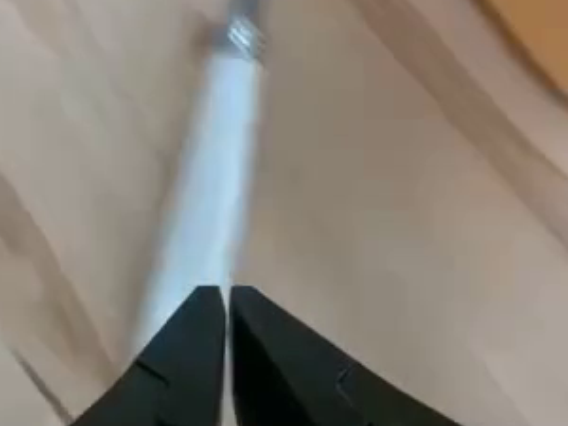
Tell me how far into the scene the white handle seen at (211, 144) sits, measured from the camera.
0.144 meters
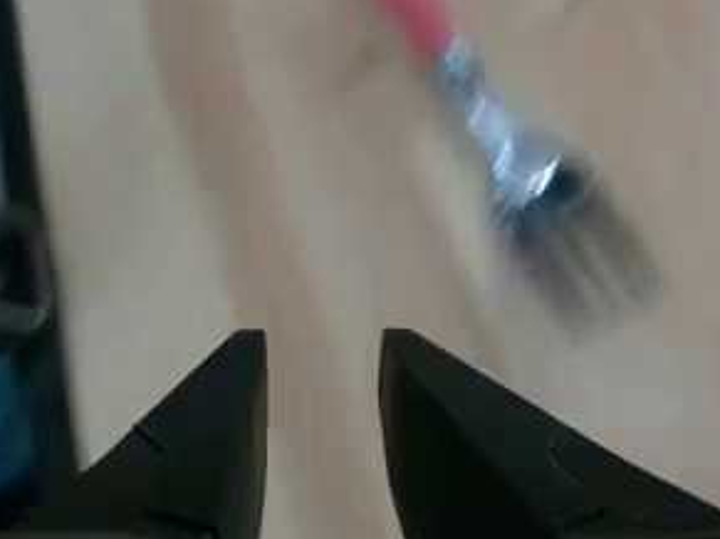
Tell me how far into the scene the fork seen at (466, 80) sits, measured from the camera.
0.240 meters
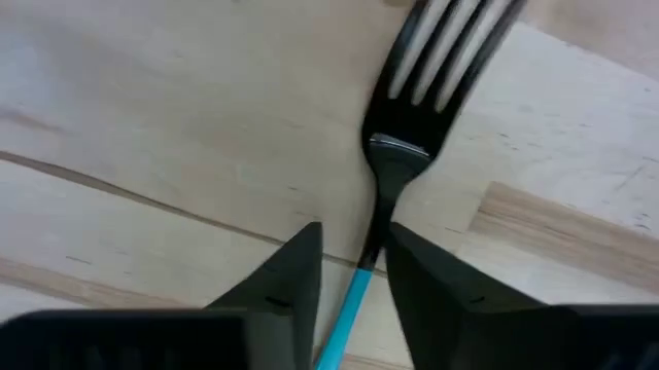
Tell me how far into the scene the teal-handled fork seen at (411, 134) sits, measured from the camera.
0.088 meters
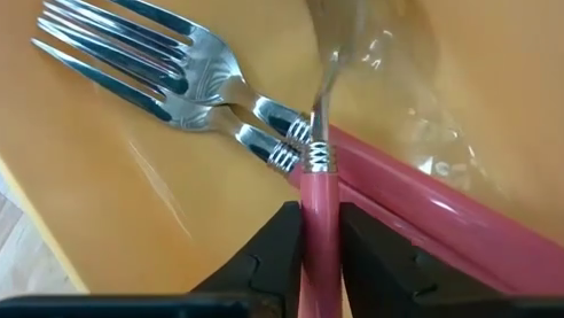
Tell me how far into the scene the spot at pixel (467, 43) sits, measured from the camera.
0.123 meters
